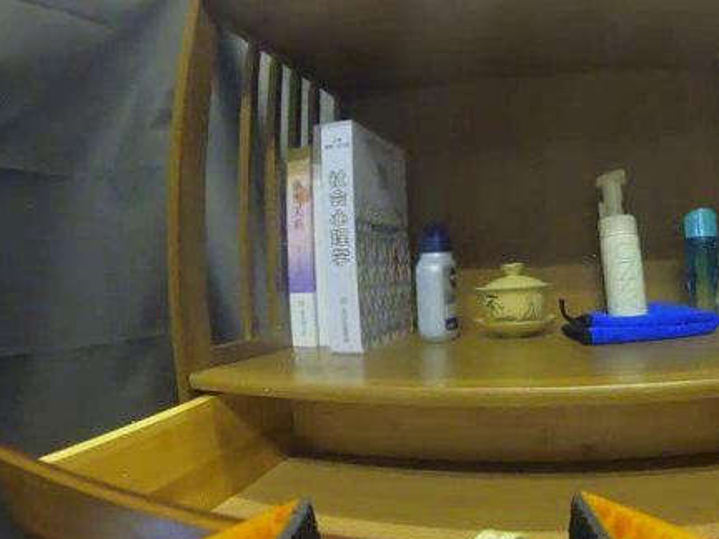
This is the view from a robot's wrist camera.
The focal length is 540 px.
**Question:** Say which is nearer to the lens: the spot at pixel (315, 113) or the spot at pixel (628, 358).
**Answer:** The spot at pixel (628, 358).

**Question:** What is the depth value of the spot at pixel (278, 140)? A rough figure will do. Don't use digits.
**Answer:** Twenty-two inches.

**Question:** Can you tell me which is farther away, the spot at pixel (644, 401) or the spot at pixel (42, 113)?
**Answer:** The spot at pixel (42, 113).

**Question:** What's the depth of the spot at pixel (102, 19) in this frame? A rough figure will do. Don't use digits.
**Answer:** Thirty-eight inches.

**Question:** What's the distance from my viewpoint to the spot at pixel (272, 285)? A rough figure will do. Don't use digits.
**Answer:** Twenty-two inches.

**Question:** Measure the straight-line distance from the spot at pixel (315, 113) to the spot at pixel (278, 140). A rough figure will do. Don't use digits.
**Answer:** Four inches.

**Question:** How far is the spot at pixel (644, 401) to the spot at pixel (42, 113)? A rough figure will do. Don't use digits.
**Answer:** Forty-one inches.

